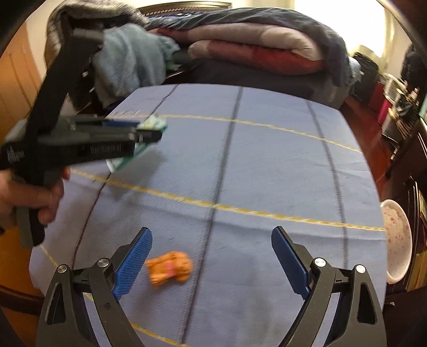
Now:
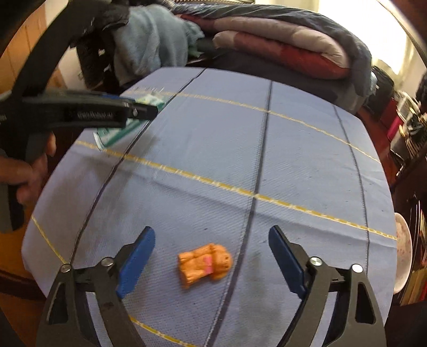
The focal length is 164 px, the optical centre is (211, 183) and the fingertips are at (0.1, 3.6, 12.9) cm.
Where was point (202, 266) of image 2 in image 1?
[166, 270]
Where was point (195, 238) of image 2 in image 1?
[162, 247]
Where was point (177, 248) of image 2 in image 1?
[149, 256]
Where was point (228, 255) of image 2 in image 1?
[188, 260]
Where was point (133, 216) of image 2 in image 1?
[115, 232]
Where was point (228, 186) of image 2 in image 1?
[191, 199]
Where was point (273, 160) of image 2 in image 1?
[235, 169]
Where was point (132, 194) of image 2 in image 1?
[113, 214]
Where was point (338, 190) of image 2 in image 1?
[307, 189]
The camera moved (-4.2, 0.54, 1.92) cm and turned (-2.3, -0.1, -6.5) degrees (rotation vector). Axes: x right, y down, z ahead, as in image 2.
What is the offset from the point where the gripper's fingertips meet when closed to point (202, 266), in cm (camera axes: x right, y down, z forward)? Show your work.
Same point in image 1: (166, 270)
Lens distortion: too large to triangulate
Estimated depth: about 11.0 cm
Right of the camera: about -0.6 cm
Down from the camera: about 6.1 cm
From the fingertips = (right, down, depth) - fingertips = (-0.6, 6.1, 11.0) - (0.1, 3.6, 12.9) = (-0.7, 2.5, -1.9) cm
Between the fingers? no
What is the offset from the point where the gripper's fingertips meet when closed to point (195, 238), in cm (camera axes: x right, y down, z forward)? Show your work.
Same point in image 1: (162, 247)
Lens distortion: too large to triangulate
Estimated depth: about 13.8 cm
Right of the camera: about -1.4 cm
Down from the camera: about 4.9 cm
From the fingertips = (right, down, depth) - fingertips = (-1.4, 4.9, 13.8) - (0.1, 3.6, 12.9) = (-1.5, 1.3, 0.9) cm
Between the fingers? maybe
